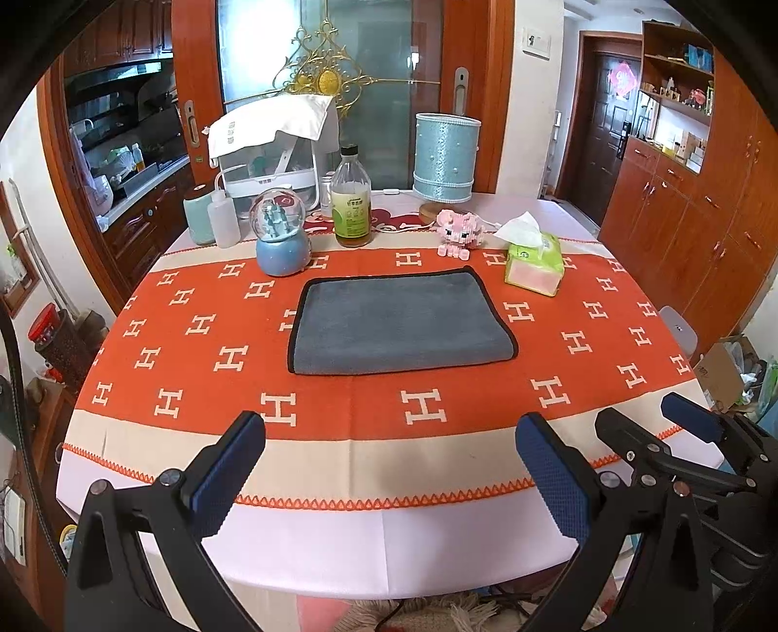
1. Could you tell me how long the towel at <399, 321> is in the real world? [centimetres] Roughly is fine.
29 centimetres
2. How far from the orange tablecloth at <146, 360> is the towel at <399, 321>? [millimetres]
420 millimetres
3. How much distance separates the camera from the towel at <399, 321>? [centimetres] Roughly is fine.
42 centimetres
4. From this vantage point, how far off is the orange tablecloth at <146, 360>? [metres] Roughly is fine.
0.37 metres
